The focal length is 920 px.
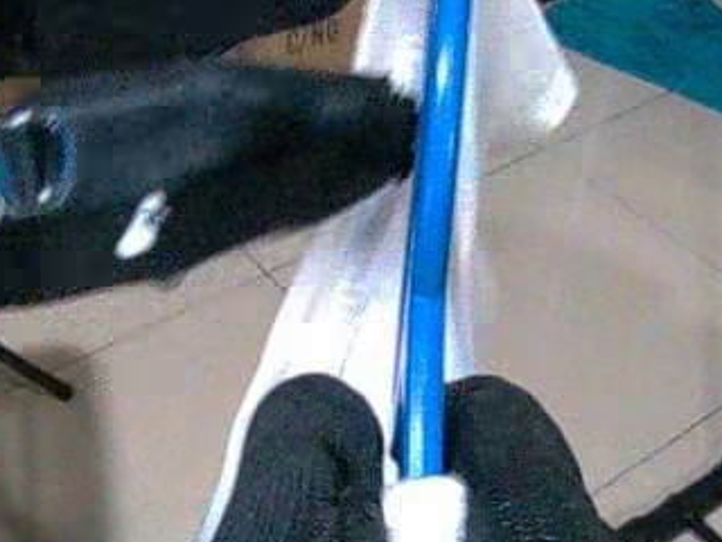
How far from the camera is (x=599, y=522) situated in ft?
0.244

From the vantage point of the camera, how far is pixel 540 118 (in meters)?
0.182

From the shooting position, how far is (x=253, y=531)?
2.60 inches

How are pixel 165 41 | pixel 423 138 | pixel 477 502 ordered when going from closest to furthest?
pixel 477 502 → pixel 423 138 → pixel 165 41

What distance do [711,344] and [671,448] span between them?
183 mm

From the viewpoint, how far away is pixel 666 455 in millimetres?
1048

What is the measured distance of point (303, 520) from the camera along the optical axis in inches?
2.62

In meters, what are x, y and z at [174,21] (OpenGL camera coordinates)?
(-0.028, 0.038, -0.140)

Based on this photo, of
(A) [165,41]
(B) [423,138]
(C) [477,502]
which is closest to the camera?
(C) [477,502]

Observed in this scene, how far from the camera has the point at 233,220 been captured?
11.0 centimetres

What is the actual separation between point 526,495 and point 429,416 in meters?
0.016

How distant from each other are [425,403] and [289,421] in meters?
0.014

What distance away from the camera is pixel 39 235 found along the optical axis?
9.9 centimetres

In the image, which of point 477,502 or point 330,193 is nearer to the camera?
point 477,502

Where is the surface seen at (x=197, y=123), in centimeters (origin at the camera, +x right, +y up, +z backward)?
(-1.8, 1.6, -9.9)

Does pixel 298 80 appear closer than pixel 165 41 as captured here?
Yes

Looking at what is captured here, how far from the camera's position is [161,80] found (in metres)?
0.099

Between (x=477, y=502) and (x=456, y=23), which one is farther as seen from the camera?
(x=456, y=23)

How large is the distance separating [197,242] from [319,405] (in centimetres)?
3.3

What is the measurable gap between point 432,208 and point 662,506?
969mm

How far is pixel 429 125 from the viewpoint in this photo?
10.4 cm

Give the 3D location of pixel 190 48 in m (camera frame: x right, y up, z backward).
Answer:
(-0.027, 0.034, -0.143)
